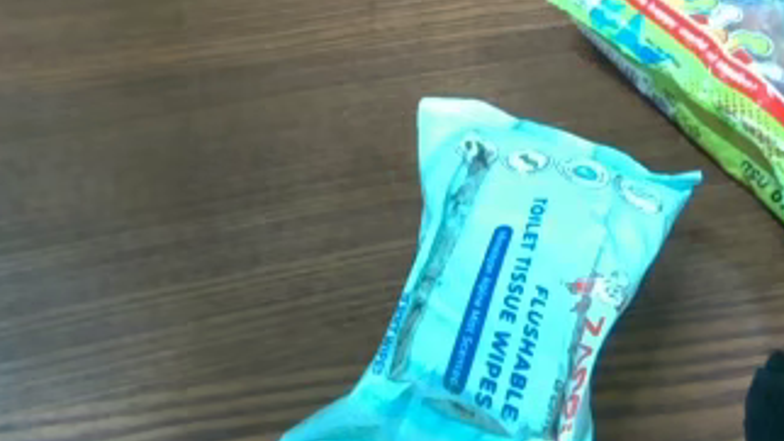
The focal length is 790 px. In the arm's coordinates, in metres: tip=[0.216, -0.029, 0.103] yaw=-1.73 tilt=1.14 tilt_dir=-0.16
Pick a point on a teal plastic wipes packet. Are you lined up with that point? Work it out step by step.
Teal plastic wipes packet: pixel (466, 412)
Going straight down, the gripper lands: below the picture
Offset right in the picture ≈ 0.026 m
Offset up in the picture ≈ 0.025 m
Picture right, in the arm's axes = (cos(yaw), sin(yaw)) = (cos(-1.73), sin(-1.73)) = (-0.159, -0.987)
Picture up, in the arm's axes = (-sin(yaw), cos(yaw)) = (0.987, -0.159)
Move = offset right × picture right + offset up × picture up = 0.026 × (-0.159, -0.987) + 0.025 × (0.987, -0.159) = (0.021, -0.030) m
New position = tip + move = (0.216, -0.029) + (0.021, -0.030) = (0.237, -0.059) m
Distance to move = √(0.021² + (-0.030)²) = 0.037 m
Lined up (within 0.02 m)? 0.037 ≥ 0.02, so no
